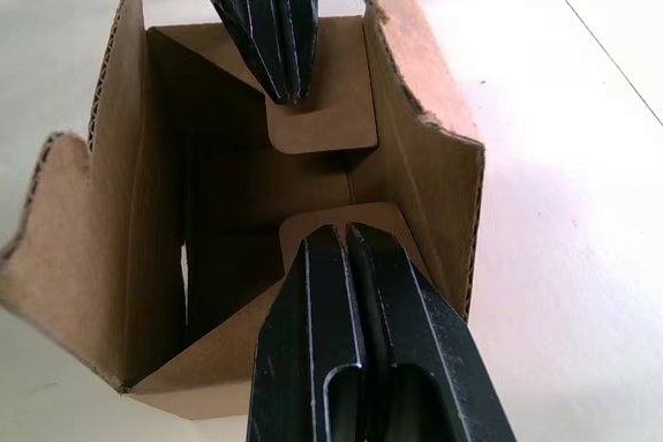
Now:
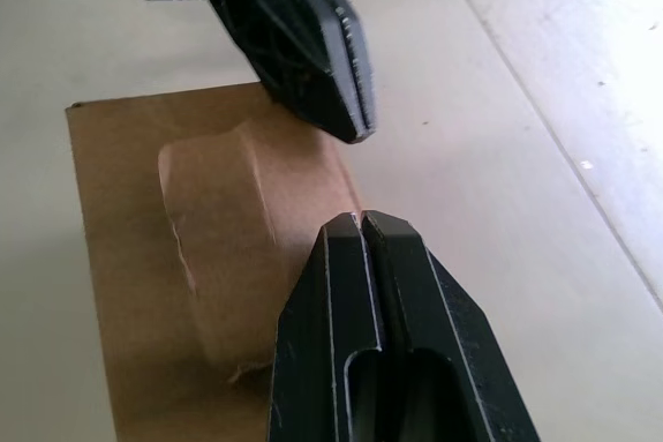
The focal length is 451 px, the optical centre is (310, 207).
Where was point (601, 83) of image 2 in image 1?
out of view
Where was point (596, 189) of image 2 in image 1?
out of view
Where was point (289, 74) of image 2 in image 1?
moved
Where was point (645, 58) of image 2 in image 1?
out of view
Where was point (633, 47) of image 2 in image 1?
out of view
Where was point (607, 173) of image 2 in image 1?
out of view
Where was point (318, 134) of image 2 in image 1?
moved
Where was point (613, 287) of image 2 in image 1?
out of view
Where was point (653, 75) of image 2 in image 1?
out of view
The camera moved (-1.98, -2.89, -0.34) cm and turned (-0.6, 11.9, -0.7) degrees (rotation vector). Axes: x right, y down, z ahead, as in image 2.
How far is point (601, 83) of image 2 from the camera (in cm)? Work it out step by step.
Same point in image 1: out of view, so can't triangulate
Depth ≈ 25.6 cm
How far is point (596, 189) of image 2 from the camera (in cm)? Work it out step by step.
Same point in image 1: out of view, so can't triangulate
Depth ≈ 21.6 cm
